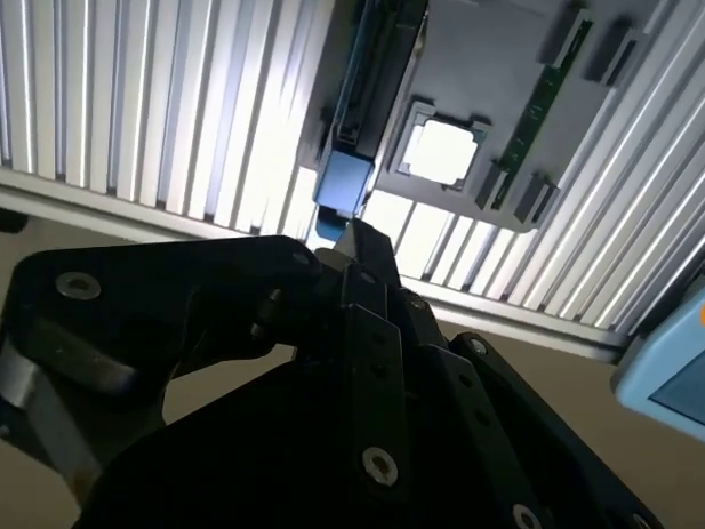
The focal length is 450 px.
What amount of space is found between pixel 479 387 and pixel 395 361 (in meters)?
0.019

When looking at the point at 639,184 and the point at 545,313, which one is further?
the point at 545,313

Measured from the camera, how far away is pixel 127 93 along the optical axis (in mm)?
329

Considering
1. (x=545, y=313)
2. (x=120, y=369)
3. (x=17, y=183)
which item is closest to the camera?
(x=120, y=369)

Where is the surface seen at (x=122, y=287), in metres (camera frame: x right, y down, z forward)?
(-0.040, 0.004, 0.077)

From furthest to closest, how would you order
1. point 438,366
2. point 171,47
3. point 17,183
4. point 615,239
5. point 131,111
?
point 615,239 → point 17,183 → point 131,111 → point 171,47 → point 438,366

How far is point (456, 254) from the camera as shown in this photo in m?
0.401

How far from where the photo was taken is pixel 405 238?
392 millimetres

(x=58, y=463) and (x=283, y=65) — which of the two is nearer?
(x=58, y=463)

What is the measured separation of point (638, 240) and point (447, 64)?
23.6cm

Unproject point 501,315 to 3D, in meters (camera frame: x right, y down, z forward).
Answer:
(0.145, 0.050, 0.442)

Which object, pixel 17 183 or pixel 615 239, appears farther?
pixel 615 239

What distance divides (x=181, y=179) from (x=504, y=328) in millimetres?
324

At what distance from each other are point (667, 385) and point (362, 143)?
413 mm

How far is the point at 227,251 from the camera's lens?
0.100 m

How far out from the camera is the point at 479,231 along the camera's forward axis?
0.390 meters

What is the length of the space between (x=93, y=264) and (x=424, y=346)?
0.069m

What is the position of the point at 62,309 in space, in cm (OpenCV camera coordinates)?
(-4.4, 0.7, 6.8)

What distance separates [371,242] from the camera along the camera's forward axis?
150 mm

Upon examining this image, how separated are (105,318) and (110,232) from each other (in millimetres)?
356

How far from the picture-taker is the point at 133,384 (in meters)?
0.066

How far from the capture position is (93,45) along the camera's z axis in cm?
31.3

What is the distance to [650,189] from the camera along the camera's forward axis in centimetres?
37.6
